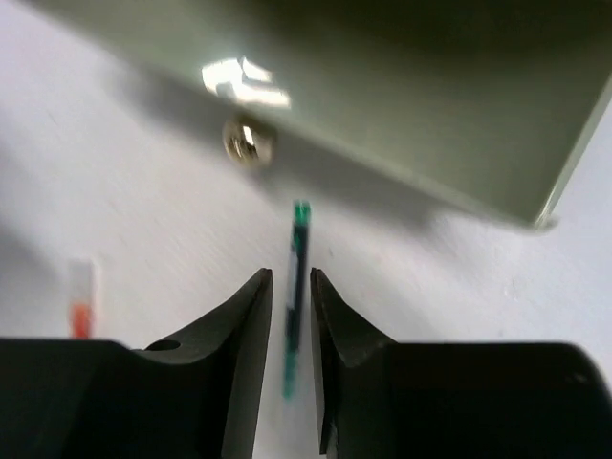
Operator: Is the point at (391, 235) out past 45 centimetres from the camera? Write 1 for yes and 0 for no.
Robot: 0
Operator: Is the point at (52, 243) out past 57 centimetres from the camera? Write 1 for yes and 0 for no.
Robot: 0
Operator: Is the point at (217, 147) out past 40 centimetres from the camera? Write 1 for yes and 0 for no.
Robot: 0
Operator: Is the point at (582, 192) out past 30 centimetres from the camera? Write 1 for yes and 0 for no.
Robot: 0
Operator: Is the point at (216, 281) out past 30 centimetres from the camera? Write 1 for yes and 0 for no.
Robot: 0
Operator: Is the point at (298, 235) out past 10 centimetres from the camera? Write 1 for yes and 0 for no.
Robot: 1
